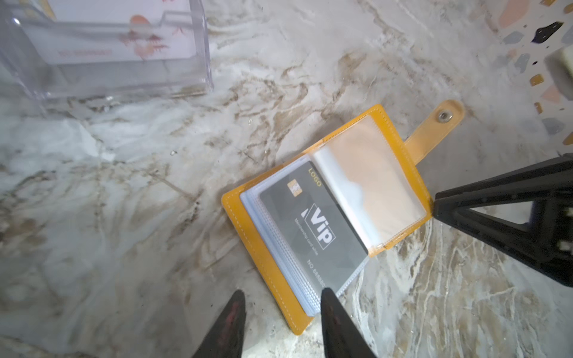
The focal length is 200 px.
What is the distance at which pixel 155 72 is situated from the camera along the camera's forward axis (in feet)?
0.477

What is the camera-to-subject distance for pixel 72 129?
0.125 metres

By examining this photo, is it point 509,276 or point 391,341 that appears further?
point 509,276

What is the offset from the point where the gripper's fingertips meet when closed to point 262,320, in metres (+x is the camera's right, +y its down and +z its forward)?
(-0.013, 0.031, 0.040)

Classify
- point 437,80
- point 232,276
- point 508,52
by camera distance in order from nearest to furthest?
point 232,276 → point 437,80 → point 508,52

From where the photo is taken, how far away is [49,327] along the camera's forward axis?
0.329ft

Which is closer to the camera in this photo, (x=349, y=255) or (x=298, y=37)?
(x=349, y=255)

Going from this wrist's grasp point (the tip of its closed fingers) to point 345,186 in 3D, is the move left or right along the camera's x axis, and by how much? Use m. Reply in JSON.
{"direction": "right", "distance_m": 0.052}

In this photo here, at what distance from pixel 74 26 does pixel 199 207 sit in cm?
12.0

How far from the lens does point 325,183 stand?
0.536 feet

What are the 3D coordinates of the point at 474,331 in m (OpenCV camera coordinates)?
(0.195, 0.134, 0.204)

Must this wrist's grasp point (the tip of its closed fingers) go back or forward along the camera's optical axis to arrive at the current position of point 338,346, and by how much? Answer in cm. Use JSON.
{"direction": "back", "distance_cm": 2.7}

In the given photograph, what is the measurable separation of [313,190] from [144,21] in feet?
0.509

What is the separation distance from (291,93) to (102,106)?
14.5 centimetres

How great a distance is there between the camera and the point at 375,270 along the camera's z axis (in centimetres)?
17.8

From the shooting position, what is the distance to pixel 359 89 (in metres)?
0.233

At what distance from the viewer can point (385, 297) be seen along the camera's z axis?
0.575 feet

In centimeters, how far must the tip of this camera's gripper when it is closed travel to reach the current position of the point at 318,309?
5.6

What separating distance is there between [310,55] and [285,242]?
0.617ft

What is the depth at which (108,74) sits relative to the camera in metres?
0.134

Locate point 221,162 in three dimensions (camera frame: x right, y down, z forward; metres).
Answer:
(-0.046, -0.018, 0.152)

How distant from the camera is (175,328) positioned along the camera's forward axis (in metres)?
0.118

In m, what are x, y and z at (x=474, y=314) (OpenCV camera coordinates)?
(0.200, 0.122, 0.210)

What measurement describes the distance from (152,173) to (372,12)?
0.344 metres

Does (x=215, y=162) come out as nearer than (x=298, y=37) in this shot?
Yes

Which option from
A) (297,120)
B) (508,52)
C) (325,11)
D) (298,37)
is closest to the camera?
(297,120)

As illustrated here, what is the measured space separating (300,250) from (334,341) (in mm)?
72
